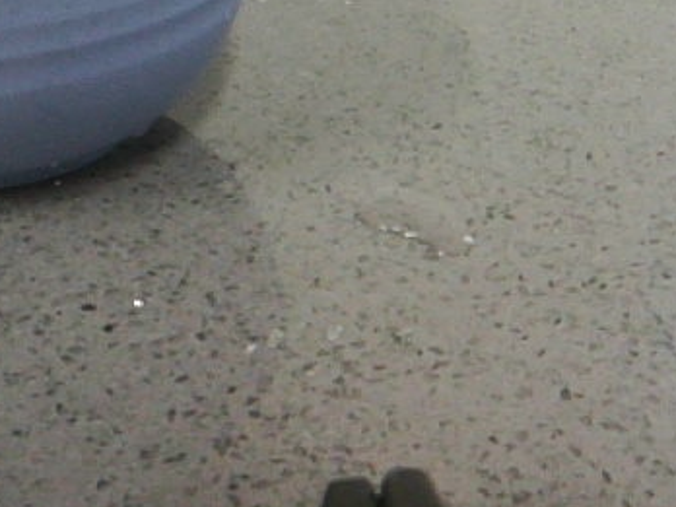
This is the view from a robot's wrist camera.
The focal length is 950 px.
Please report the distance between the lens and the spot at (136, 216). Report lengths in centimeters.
The camera is 23.1 cm from the spot at (136, 216).
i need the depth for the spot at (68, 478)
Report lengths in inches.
It's roughly 6.5 in from the lens.
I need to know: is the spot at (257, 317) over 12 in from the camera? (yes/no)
no
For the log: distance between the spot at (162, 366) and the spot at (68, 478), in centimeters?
Somewhere around 3.1 cm.
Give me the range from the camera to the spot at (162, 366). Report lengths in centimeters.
It's roughly 18.7 cm from the lens.
